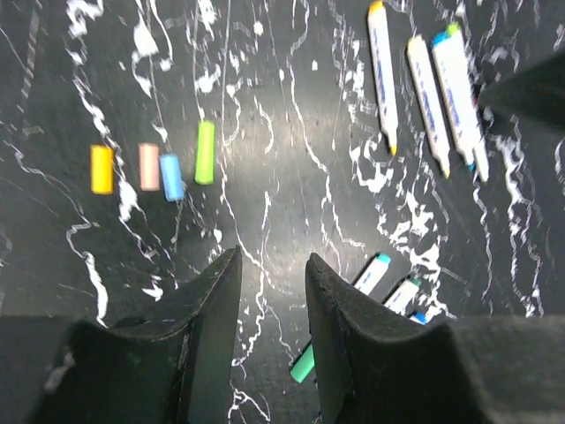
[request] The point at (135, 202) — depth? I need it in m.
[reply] About 0.245 m.
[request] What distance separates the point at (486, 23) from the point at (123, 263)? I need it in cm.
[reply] About 34.7 cm, straight-line.
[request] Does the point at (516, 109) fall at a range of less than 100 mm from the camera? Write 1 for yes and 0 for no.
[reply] 0
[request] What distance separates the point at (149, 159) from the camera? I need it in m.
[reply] Roughly 0.235 m from the viewpoint.
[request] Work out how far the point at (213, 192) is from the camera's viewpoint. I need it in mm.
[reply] Depth: 255 mm.
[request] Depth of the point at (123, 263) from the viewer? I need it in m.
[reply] About 0.247 m.
